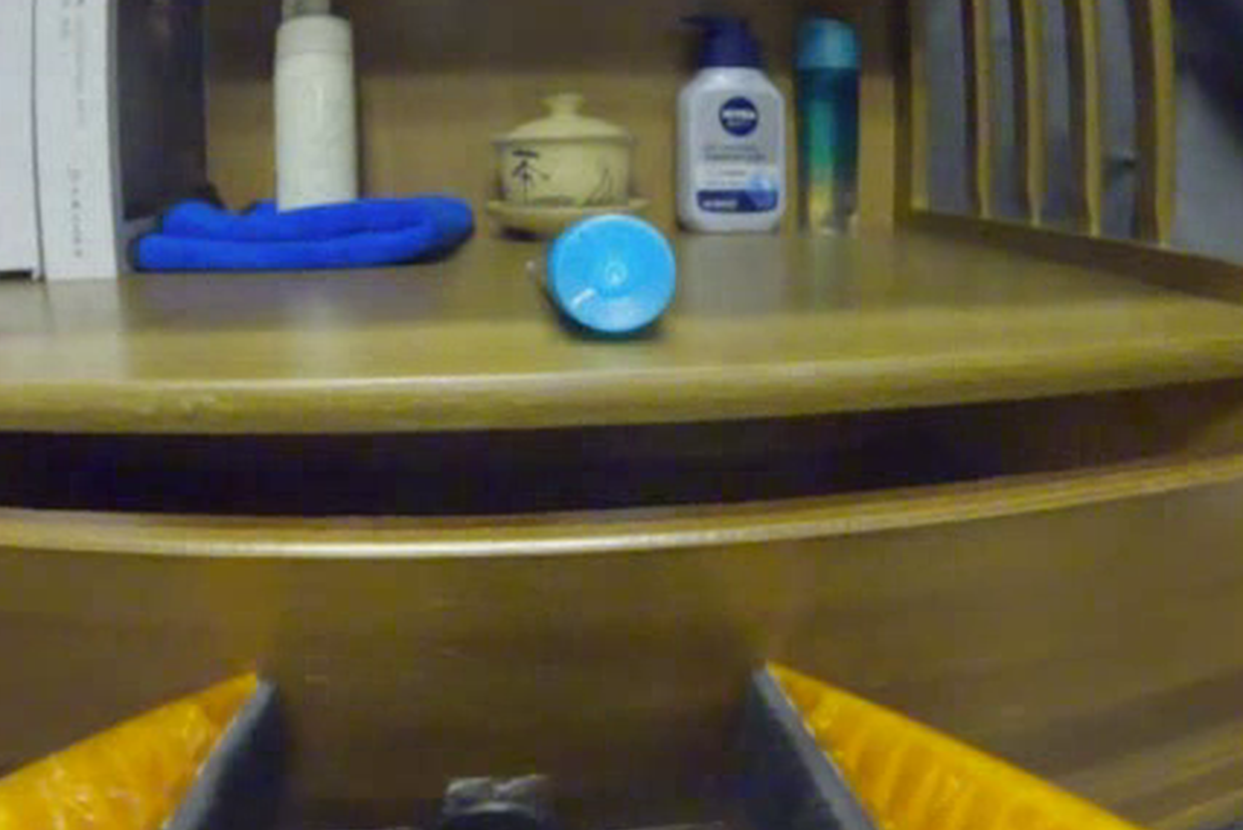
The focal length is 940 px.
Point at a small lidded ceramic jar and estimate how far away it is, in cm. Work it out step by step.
Pixel: (563, 158)
Edge pixels: (492, 186), (632, 138)
Apparent size = sqrt((632 - 492)^2 + (186 - 138)^2) = 148 px
Physical size: about 7.7 cm
Distance from the camera = focal length * physical size / apparent size = 940 * 7.7 / 148 = 48.9 cm
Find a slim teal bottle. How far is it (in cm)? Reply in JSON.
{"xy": [828, 123], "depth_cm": 52.3}
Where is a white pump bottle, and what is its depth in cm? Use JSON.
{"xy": [315, 74], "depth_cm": 47.5}
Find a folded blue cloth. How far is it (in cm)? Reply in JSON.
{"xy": [304, 234], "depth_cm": 40.5}
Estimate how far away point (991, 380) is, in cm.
20.4
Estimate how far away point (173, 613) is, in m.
0.14
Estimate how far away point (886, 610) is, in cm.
14.2
